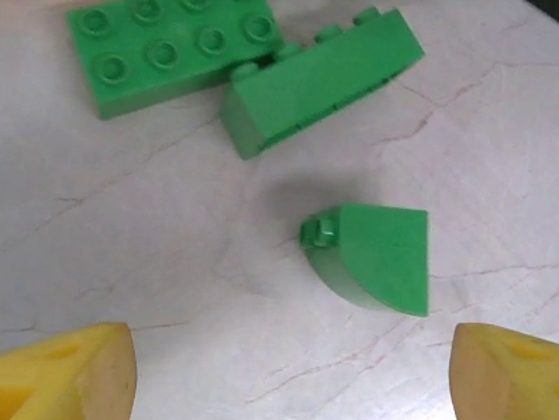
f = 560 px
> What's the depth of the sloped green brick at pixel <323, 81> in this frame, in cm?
Roughly 17.1 cm from the viewpoint.
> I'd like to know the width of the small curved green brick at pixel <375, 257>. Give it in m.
Around 0.025 m across.
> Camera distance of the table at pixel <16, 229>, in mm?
Approximately 168 mm.
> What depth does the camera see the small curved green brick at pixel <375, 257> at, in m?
Approximately 0.163 m.
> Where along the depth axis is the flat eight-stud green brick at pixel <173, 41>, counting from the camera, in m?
0.174 m or so.
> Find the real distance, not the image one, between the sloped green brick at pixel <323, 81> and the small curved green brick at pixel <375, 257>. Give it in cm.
I'd say 5.5 cm.
